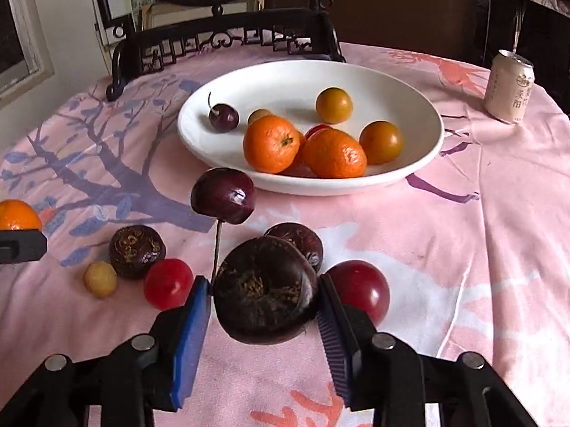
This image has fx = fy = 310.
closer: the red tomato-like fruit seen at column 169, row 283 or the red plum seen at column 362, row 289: the red plum
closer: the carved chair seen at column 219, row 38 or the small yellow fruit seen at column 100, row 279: the small yellow fruit
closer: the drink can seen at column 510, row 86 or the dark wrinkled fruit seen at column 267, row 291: the dark wrinkled fruit
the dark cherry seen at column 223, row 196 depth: 13.7 centimetres
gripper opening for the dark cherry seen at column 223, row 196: 3.0 centimetres
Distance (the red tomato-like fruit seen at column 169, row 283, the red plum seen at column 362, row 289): 10.3 centimetres
